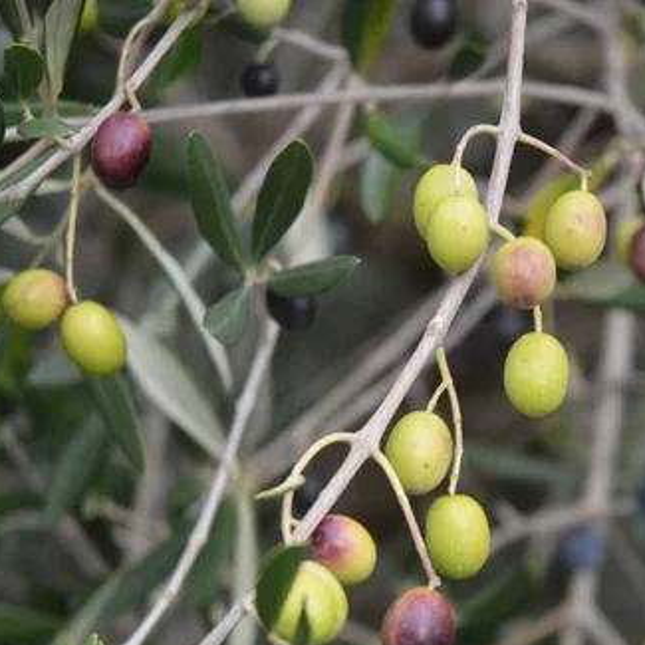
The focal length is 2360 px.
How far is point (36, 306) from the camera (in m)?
0.59
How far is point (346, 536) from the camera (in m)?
0.53
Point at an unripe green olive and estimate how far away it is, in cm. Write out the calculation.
Position in the image: (457, 536)
Opposite edges: (453, 495), (463, 578)
Size in pixels = sqrt((463 - 453)^2 + (578 - 495)^2) = 84 px
Physical size: about 1.9 cm
Distance = focal length * physical size / size in pixels = 2360 * 1.9 / 84 = 53.4 cm
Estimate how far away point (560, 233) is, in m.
0.55
